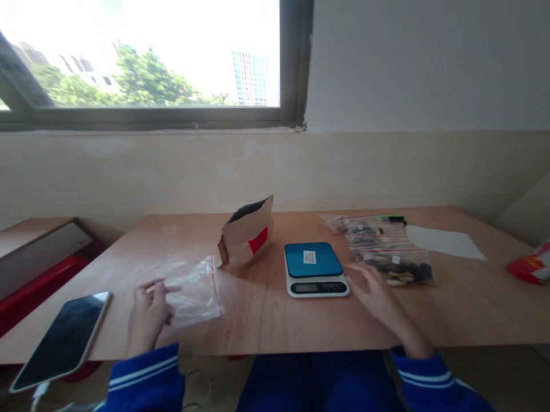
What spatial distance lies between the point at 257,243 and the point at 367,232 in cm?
33.3

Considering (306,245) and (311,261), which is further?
(306,245)

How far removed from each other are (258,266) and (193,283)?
161 millimetres

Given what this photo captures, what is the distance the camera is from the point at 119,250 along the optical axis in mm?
539

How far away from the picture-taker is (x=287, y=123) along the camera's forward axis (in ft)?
1.725

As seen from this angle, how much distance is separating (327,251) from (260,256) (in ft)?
0.610

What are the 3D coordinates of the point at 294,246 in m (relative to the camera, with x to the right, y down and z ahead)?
(0.056, 0.151, 0.500)

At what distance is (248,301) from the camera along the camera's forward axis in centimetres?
38.2

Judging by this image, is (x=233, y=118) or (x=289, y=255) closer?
(x=289, y=255)

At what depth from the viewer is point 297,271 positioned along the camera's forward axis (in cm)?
41.8

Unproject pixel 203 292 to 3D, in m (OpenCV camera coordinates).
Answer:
(-0.136, 0.221, 0.354)

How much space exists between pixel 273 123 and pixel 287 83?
4.78 inches

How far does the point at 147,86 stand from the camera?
12.262 feet

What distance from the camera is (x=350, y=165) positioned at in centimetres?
58.9

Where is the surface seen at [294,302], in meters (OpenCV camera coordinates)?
(0.042, 0.267, 0.374)

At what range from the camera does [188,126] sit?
521 millimetres

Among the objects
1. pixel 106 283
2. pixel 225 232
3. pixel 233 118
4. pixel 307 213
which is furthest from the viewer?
pixel 307 213

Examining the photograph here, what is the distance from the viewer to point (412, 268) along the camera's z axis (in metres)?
0.407

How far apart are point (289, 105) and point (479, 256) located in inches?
29.26

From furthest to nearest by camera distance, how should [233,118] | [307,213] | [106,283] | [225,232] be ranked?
1. [307,213]
2. [233,118]
3. [106,283]
4. [225,232]

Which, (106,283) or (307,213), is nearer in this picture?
(106,283)

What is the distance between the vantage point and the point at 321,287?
1.290 ft

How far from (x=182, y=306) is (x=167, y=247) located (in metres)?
0.285
